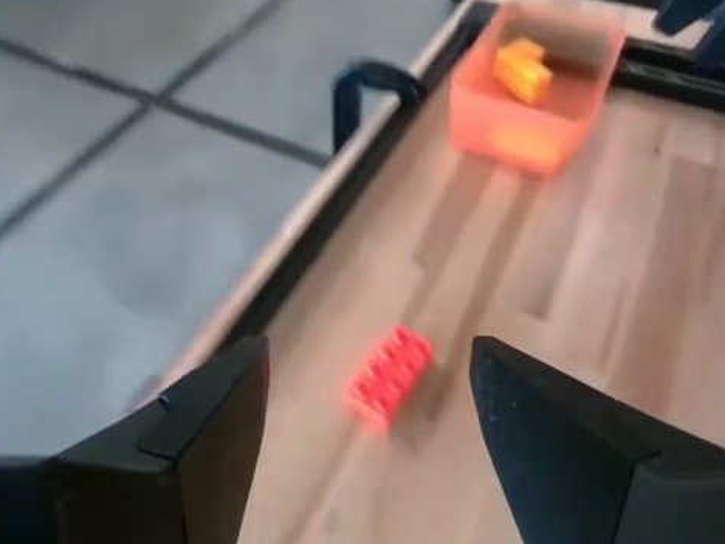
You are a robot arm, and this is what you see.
Q: Quick one: depth of the red block at column 397, row 363? (Unit: centimetres) Digits only.
A: 34.2
Q: Please work out how wide the red block at column 397, row 363 is. (Unit: centimetres) Digits only.
A: 3.6
Q: In three-dimensional space, how far apart are the red block at column 397, row 363 and the orange block at column 524, row 75? (Unit: centimetres) Digits only.
A: 36.0
Q: Along the viewing direction, how far away is the orange block at column 524, row 75? (Unit: centimetres) Digits only.
A: 52.3
